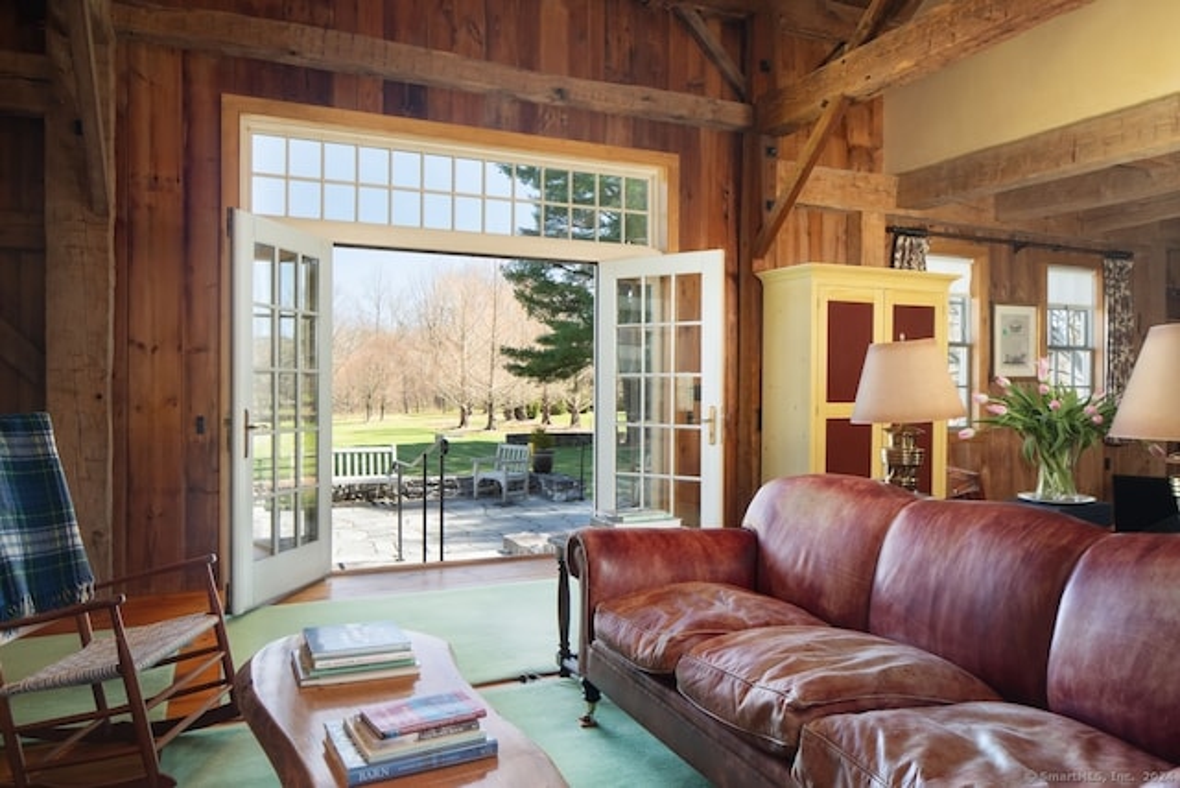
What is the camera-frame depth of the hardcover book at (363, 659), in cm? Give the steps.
Opposite edges: (300, 657), (415, 661)
Physical size across the view ≈ 27.9 cm
Apparent size = sqrt((415 - 300)^2 + (661 - 657)^2) = 115 px
Focal length ≈ 820 px
Depth = focal length * physical size / apparent size = 820 * 27.9 / 115 = 198.9 cm
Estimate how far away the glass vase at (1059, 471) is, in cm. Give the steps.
Opposite edges: (1056, 448), (1056, 502)
Physical size across the view ≈ 23.5 cm
Apparent size = 502 - 448 = 54 px
Depth = focal length * physical size / apparent size = 820 * 23.5 / 54 = 356.9 cm
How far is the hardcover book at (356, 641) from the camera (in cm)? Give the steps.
Opposite edges: (304, 644), (408, 635)
Physical size across the view ≈ 26.2 cm
Apparent size = sqrt((408 - 304)^2 + (644 - 635)^2) = 104 px
Depth = focal length * physical size / apparent size = 820 * 26.2 / 104 = 206.6 cm
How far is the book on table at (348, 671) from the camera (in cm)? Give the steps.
Opposite edges: (293, 667), (418, 667)
Physical size across the view ≈ 30.2 cm
Apparent size = 418 - 293 = 125 px
Depth = focal length * physical size / apparent size = 820 * 30.2 / 125 = 198.1 cm
